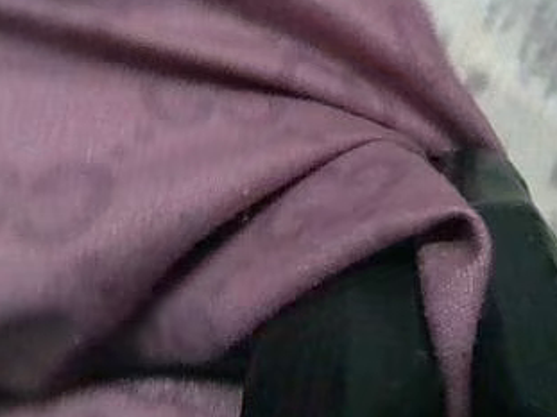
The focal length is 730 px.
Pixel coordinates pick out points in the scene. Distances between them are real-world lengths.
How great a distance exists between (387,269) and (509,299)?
0.011 metres

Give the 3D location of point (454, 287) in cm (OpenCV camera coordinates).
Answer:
(1.5, 0.7, 6.1)

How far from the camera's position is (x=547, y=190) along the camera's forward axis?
17.0 centimetres

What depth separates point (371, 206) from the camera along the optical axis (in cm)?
6.6

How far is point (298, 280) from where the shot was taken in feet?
0.209

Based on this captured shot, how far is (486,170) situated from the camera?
7.7cm

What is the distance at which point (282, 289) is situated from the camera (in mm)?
64

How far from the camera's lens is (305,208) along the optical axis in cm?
7.1

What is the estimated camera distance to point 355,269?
6.4 centimetres

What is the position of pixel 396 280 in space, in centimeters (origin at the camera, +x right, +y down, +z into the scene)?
(1.0, 0.6, 6.3)

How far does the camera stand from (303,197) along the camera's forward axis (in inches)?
2.86

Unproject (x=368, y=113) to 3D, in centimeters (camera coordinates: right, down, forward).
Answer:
(1.2, -1.2, 9.4)

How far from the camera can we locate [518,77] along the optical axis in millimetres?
181
